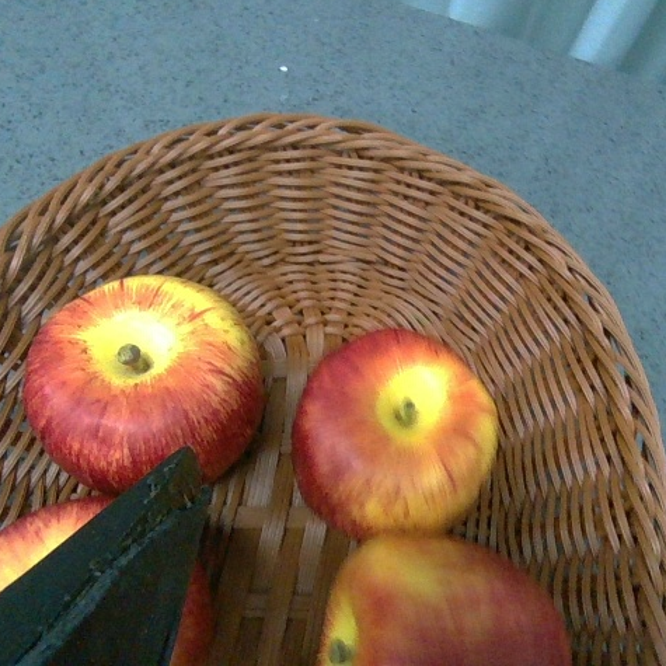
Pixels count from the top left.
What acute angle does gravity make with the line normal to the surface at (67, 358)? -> ~7 deg
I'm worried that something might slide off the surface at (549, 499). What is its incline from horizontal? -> ~61 deg
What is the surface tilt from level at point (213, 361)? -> ~14 deg
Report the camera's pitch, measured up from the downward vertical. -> ~30 deg
